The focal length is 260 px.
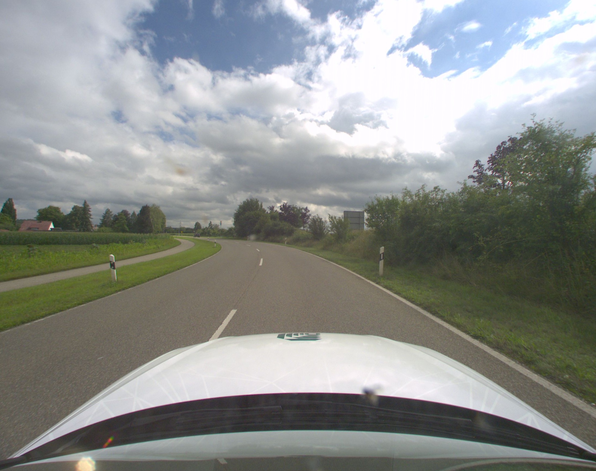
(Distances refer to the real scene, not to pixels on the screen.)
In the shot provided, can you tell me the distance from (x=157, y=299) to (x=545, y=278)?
30.3 ft

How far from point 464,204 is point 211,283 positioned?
966 cm

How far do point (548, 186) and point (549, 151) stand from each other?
4.10ft

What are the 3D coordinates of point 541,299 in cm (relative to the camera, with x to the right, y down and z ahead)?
(520, 134, 569)

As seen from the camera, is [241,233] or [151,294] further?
[241,233]

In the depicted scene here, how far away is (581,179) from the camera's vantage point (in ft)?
23.1

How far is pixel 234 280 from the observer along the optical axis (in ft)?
29.4

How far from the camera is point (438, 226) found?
10677 millimetres

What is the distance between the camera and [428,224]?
1092cm

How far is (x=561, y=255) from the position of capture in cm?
660

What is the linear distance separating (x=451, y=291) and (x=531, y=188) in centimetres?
323

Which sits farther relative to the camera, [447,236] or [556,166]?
[447,236]

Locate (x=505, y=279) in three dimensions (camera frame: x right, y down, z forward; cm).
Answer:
(530, 113, 682)

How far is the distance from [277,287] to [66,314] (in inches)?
193

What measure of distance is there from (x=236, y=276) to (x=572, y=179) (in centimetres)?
1017

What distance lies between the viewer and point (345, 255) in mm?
19145

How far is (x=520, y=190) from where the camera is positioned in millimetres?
7048

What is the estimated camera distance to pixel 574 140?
690cm

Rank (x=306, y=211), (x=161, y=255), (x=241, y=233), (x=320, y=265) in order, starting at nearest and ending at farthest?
(x=320, y=265) < (x=161, y=255) < (x=306, y=211) < (x=241, y=233)

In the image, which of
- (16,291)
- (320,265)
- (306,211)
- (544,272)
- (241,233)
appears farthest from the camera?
(241,233)

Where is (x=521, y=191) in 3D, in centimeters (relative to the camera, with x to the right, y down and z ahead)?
(581, -114, 692)

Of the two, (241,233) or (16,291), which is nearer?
(16,291)

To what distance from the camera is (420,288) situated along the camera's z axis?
285 inches
